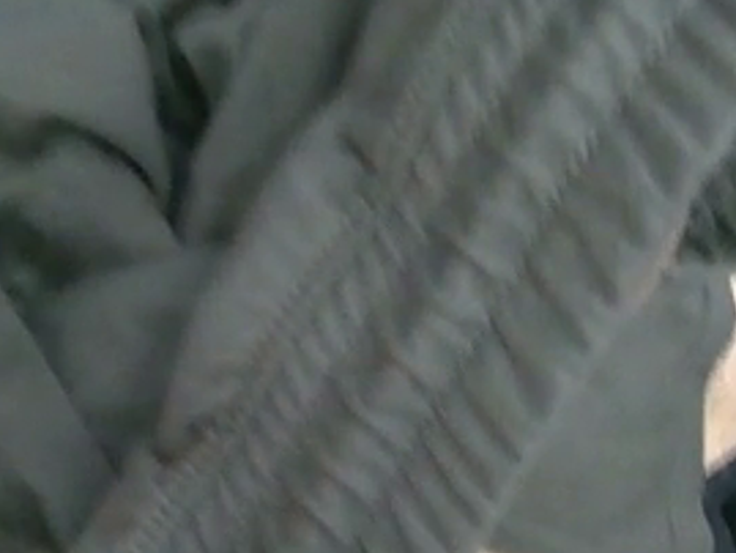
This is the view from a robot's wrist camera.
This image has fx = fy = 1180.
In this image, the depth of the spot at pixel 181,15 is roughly 0.282 metres.
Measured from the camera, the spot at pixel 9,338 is 0.229 metres away.
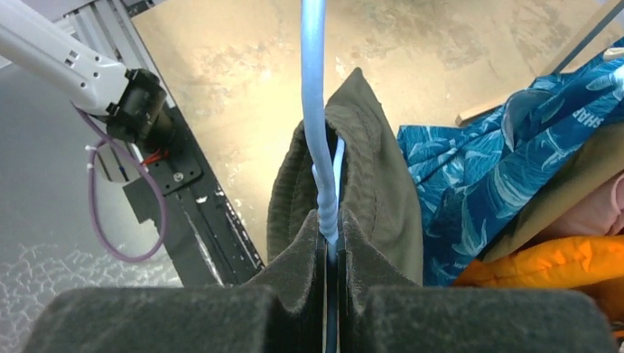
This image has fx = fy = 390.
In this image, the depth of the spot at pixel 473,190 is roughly 0.355 metres.
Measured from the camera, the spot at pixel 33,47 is 0.410 metres away.
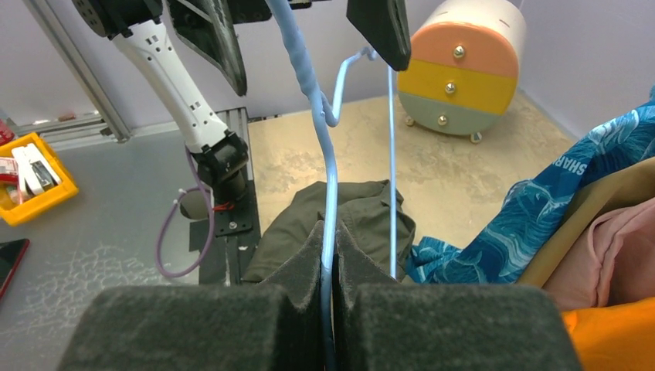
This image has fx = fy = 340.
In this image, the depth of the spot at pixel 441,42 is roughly 0.614 metres.
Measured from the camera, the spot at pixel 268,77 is 0.818 metres away.
